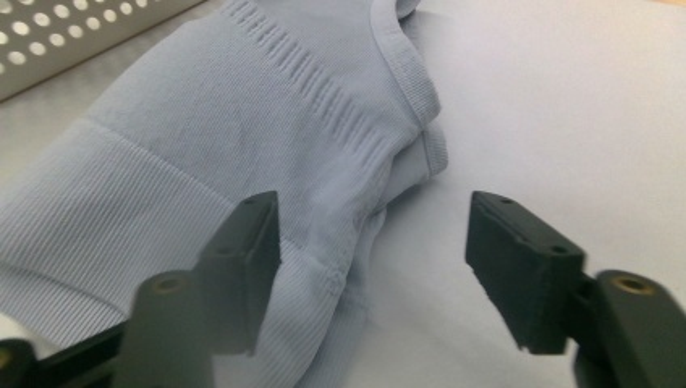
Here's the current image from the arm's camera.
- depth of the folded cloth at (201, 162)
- 113 mm.
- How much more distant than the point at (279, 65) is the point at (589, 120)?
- 66 mm.
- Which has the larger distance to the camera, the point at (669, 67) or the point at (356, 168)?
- The point at (669, 67).
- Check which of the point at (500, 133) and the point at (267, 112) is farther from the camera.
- The point at (500, 133).
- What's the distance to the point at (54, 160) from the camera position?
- 98 mm.
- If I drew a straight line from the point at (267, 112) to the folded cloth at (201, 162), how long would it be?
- 29 mm.
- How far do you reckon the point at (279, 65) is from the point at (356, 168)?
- 49 mm.
